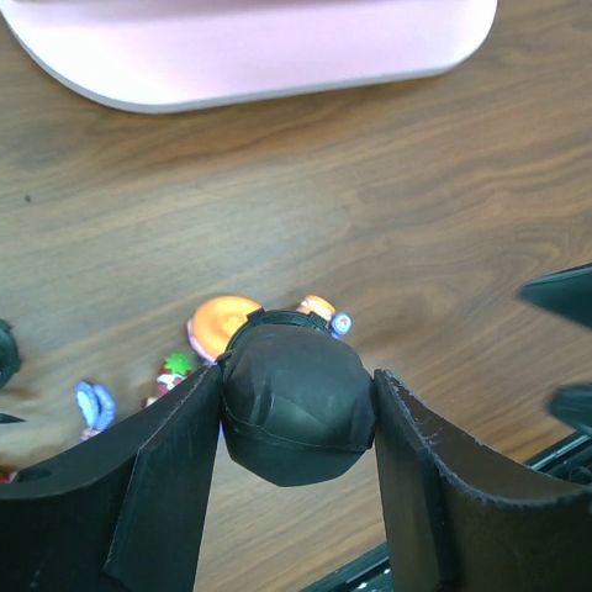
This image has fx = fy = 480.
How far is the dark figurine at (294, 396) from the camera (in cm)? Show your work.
Physical size ≈ 4.1 cm
Opposite edges: (222, 401), (371, 391)
Size in the image = √((371 - 222)² + (401 - 391)²) = 149 px
Distance = focal length · physical size / size in the image = 480 · 4.1 / 149 = 13.2 cm
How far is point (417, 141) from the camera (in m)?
0.424
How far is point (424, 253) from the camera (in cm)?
42.1
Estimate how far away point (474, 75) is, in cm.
44.8
